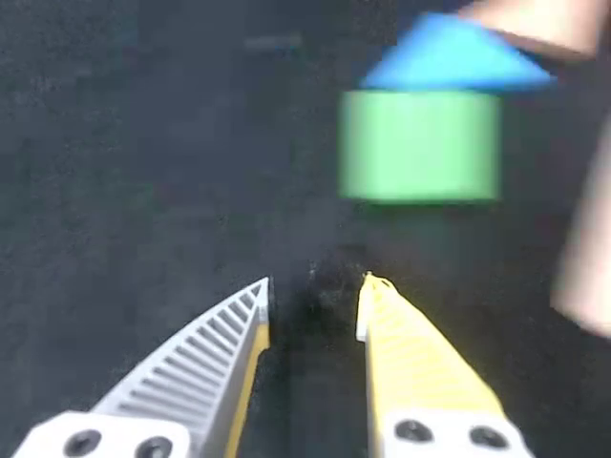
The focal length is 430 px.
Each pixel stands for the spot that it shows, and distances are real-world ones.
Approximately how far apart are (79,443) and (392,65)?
135 millimetres

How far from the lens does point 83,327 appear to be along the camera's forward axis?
0.139 meters

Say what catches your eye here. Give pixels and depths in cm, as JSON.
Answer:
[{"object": "green square", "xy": [420, 143], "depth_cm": 14.3}, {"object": "blue triangle", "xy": [453, 58], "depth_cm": 14.6}]

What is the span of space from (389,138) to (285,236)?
4.7cm

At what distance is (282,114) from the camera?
144 mm

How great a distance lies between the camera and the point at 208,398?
84mm

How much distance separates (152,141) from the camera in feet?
0.468

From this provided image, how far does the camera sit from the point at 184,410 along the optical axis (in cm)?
8.1

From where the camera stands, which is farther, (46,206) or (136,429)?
(46,206)

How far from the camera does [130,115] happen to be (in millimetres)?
143

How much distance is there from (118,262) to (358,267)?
3.03 inches

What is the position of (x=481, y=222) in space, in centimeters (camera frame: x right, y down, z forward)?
(6.0, 0.0, 14.1)

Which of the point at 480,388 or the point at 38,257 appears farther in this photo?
the point at 38,257

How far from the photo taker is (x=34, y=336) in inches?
5.48

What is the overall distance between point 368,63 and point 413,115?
24 millimetres

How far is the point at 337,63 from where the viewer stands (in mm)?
146

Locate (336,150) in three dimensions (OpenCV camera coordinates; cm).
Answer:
(1.4, -2.4, 14.3)
